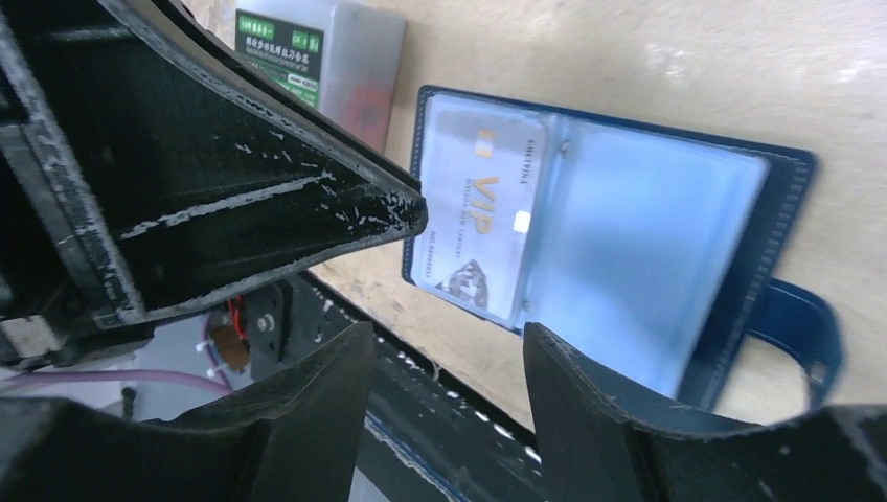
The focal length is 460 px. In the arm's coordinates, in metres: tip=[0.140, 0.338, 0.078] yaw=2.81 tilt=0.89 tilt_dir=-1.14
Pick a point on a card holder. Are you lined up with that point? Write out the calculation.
Card holder: pixel (611, 220)
Going straight down, the gripper lands at: (539, 295)
Offset right in the picture: about 0.028 m
Offset up in the picture: about 0.035 m
Picture right, in the arm's axes = (cos(yaw), sin(yaw)) = (cos(2.81), sin(2.81)) = (-0.946, 0.326)
Picture up, in the arm's axes = (-sin(yaw), cos(yaw)) = (-0.326, -0.946)
Move = offset right * picture right + offset up * picture up = 0.028 * (-0.946, 0.326) + 0.035 * (-0.326, -0.946) = (-0.038, -0.024) m
Target = tip + move = (0.140, 0.338) + (-0.038, -0.024) = (0.102, 0.314) m
Distance to move = sqrt((-0.038)^2 + (-0.024)^2) = 0.045 m
Lined up (within 0.02 m)? 0.045 >= 0.02, so no
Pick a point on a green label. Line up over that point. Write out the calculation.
Green label: pixel (278, 44)
Going straight down, the gripper lands at: (539, 295)
Offset right in the picture: about -0.123 m
Offset up in the picture: about 0.111 m
Picture right, in the arm's axes = (cos(yaw), sin(yaw)) = (cos(2.81), sin(2.81)) = (-0.946, 0.326)
Picture up, in the arm's axes = (-sin(yaw), cos(yaw)) = (-0.326, -0.946)
Move = offset right * picture right + offset up * picture up = -0.123 * (-0.946, 0.326) + 0.111 * (-0.326, -0.946) = (0.080, -0.145) m
Target = tip + move = (0.140, 0.338) + (0.080, -0.145) = (0.220, 0.193) m
Distance to move = sqrt(0.080^2 + (-0.145)^2) = 0.166 m
Lined up to begin with (within 0.02 m)? 0.166 >= 0.02, so no
